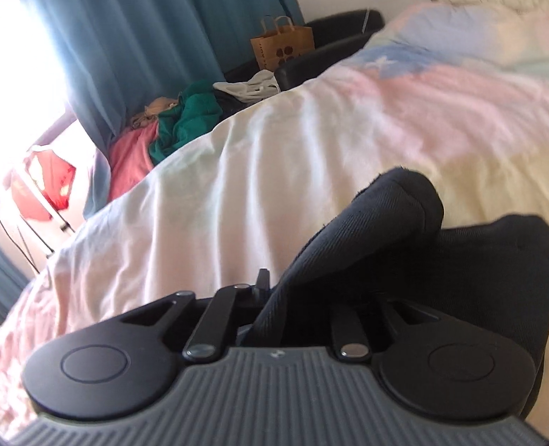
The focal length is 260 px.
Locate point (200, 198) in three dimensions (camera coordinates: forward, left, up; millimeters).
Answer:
(281, 81, 26)

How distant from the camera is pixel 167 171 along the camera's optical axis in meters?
0.336

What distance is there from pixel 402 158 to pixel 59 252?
0.459m

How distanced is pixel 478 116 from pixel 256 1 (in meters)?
1.475

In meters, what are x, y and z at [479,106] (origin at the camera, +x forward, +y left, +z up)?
(0.236, -0.263, 0.147)

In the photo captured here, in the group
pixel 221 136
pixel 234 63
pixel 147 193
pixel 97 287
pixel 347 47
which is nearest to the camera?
pixel 97 287

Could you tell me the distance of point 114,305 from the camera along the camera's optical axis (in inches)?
8.48

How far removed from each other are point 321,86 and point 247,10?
1198 mm

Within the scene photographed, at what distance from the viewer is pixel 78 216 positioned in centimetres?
91.9

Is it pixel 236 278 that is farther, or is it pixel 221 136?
pixel 221 136

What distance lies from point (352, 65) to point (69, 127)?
1.406 m

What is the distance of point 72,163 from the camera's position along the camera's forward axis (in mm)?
803

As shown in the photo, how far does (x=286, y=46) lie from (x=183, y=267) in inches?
49.14

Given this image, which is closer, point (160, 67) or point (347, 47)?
point (347, 47)

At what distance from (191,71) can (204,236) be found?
1.233 meters

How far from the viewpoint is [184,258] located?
0.737 feet

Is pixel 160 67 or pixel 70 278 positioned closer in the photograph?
pixel 70 278

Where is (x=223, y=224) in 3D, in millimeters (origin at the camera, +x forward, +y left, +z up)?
(241, 47, -1)

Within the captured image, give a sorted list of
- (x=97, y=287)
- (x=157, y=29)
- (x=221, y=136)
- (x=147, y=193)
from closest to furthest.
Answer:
(x=97, y=287), (x=147, y=193), (x=221, y=136), (x=157, y=29)

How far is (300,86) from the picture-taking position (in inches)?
17.41

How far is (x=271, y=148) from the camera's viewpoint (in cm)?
30.8

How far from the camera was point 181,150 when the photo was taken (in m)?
0.376

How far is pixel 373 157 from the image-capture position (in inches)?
9.63
